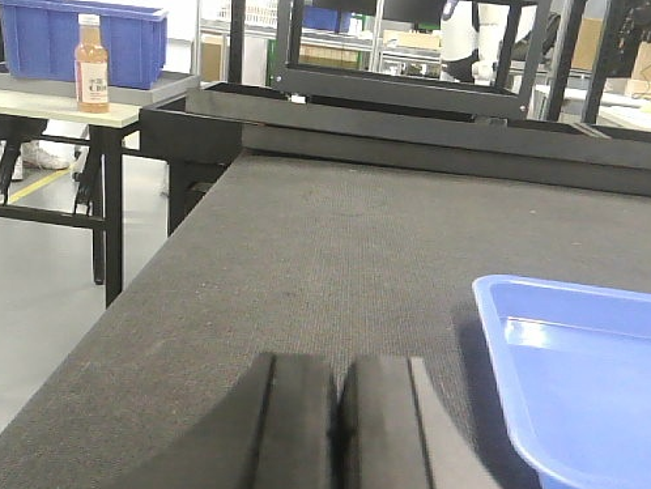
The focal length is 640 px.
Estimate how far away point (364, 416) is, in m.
0.094
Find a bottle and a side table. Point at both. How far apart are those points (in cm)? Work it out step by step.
Bottle: at (90, 63), depth: about 133.5 cm
Side table: at (1, 103), depth: about 137.5 cm
Gap in the image plane: about 21.5 cm
Depth gap = 137.5 - 133.5 = 4.0 cm
Straight-line distance = sqrt(gap in the image plane^2 + depth gap^2) = sqrt(21.5^2 + 4.0^2) = 21.9 cm
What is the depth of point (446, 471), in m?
0.084
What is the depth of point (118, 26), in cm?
148.7
